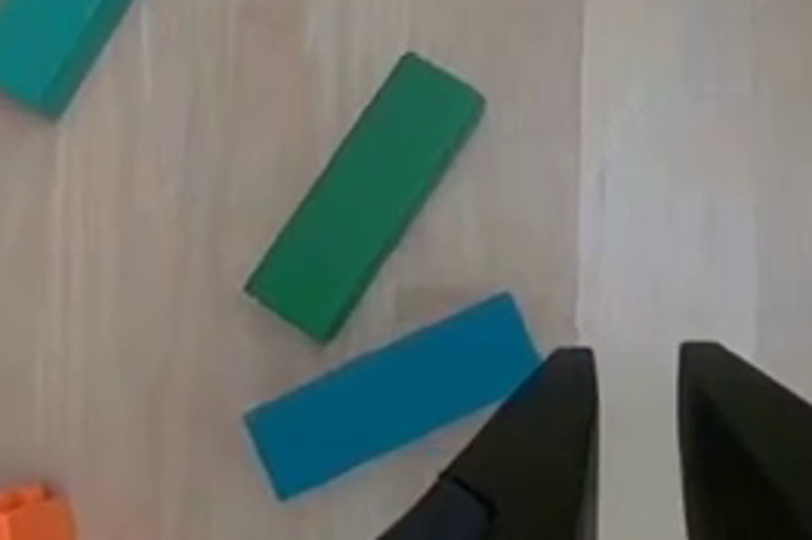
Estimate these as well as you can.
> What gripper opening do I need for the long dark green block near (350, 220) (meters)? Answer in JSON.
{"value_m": 0.025}
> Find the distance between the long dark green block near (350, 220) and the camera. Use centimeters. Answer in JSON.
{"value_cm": 25.1}
